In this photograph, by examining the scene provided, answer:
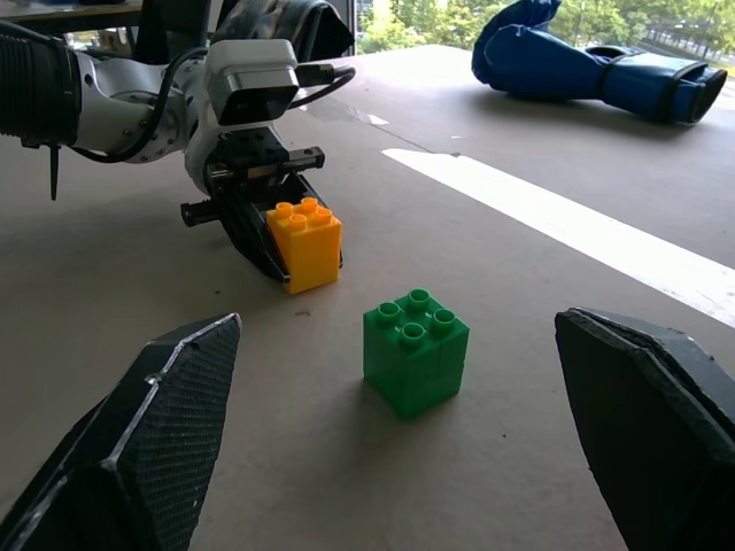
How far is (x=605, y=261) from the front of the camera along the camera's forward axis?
28.7 centimetres

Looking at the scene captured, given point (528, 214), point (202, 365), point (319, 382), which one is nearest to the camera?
point (202, 365)

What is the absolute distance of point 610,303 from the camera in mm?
253

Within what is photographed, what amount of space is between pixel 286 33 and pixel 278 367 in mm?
965

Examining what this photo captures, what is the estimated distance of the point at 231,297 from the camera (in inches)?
10.22

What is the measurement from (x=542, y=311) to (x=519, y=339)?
29 millimetres

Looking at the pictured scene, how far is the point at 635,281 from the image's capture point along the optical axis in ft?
0.885

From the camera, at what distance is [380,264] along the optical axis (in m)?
0.285

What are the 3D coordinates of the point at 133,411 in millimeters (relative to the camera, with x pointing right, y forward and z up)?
(-31, 62, -19)

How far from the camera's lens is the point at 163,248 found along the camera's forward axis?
0.991 feet

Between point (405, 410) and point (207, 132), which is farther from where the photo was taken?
point (207, 132)

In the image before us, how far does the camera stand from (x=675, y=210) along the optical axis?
34.2 centimetres

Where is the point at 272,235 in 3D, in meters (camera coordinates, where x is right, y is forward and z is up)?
(-0.050, 0.259, 0.023)

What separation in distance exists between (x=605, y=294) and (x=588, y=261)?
3.5cm

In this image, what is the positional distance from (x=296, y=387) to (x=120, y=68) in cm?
24.9

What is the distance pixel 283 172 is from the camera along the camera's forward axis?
0.300 metres

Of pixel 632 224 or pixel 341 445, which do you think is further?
pixel 632 224

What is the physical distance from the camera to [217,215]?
29.5 centimetres

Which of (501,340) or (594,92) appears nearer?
(501,340)

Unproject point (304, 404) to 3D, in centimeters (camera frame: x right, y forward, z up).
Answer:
(-2.5, 19.9, -5.6)

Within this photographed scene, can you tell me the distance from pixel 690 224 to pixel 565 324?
30.3cm

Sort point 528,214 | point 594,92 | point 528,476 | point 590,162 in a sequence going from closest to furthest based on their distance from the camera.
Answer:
1. point 528,476
2. point 528,214
3. point 590,162
4. point 594,92

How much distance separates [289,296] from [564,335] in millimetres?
185
